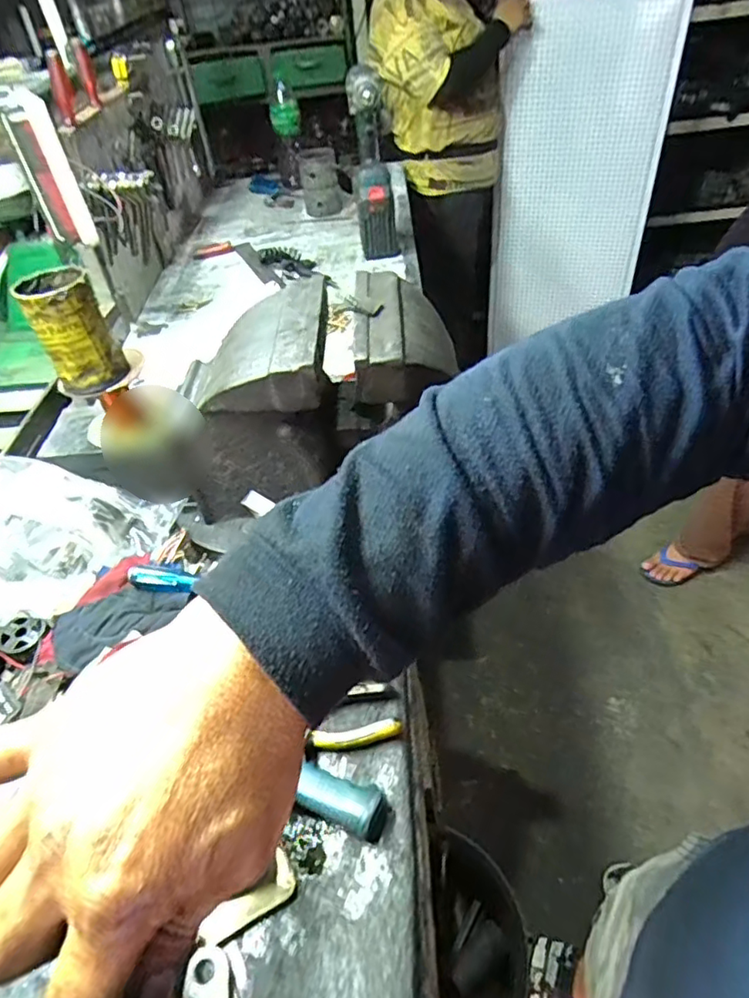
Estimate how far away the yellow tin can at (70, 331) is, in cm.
64.7
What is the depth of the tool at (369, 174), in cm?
117.4
